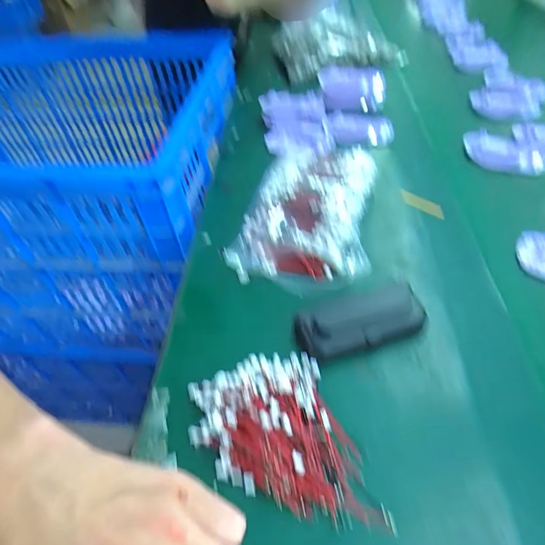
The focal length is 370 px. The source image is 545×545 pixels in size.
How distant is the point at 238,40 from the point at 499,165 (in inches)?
23.04

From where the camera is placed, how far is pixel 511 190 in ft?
1.502

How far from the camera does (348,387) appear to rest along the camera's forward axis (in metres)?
0.295

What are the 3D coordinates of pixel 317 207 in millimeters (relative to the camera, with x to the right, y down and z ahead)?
(46, -67, 381)

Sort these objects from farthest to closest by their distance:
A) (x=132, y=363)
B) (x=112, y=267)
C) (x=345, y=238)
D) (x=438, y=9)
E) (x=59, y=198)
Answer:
1. (x=438, y=9)
2. (x=132, y=363)
3. (x=112, y=267)
4. (x=59, y=198)
5. (x=345, y=238)

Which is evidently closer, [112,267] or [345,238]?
[345,238]

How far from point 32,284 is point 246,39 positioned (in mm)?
625

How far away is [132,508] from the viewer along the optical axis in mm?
166

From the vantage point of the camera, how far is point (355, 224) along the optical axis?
15.05 inches

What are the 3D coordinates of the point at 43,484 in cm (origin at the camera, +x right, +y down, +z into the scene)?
(-10.5, 9.7, 17.1)

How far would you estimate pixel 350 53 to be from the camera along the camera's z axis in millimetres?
662

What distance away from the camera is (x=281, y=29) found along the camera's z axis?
71.0cm

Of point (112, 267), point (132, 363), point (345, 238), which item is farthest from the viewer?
point (132, 363)

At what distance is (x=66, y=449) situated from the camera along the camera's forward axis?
7.43 inches

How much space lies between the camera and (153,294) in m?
0.574

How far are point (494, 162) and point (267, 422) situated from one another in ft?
1.388

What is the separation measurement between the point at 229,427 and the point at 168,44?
673mm

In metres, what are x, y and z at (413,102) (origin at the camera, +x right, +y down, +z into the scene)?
(0.217, -0.263, 0.574)

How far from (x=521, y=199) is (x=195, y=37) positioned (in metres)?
0.574

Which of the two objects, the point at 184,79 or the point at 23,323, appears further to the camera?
the point at 184,79

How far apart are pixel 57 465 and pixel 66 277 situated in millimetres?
432

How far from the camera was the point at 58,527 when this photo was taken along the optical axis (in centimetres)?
15.7

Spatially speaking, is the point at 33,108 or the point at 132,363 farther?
the point at 33,108
